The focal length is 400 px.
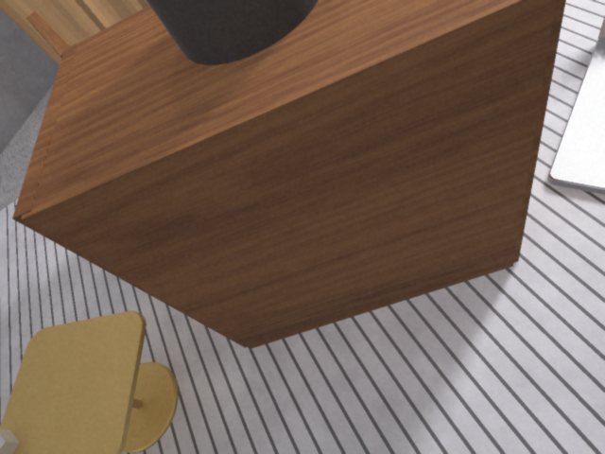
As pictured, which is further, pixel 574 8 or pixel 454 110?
pixel 574 8

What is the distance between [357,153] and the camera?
253 millimetres

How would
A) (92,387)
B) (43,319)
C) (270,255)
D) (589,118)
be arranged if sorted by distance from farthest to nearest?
(43,319) → (589,118) → (92,387) → (270,255)

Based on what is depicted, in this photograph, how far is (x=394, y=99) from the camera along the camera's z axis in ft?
0.734

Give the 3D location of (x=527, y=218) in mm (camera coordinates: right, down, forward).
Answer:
(257, -10, 456)

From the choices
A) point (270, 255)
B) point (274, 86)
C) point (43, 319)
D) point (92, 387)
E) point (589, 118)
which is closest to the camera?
point (274, 86)

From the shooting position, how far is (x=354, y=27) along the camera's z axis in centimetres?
22.5

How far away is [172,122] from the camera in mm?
242

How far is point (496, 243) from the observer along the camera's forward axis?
38.5cm

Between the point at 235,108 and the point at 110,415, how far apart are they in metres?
0.326

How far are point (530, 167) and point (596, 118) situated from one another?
259mm

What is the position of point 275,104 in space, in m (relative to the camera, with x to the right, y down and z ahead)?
(-0.014, -0.066, 0.216)

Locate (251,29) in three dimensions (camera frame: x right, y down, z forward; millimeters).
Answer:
(-30, -116, 235)

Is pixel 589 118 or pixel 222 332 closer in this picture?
pixel 222 332

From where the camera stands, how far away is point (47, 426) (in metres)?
0.401

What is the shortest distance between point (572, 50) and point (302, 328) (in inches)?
20.63

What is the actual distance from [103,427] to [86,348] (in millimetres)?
92

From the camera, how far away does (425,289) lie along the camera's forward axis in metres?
0.445

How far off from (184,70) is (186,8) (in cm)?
4.8

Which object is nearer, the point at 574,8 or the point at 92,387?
the point at 92,387

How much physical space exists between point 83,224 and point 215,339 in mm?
301

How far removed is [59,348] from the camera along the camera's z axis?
1.470ft

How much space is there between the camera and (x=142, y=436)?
0.481 metres
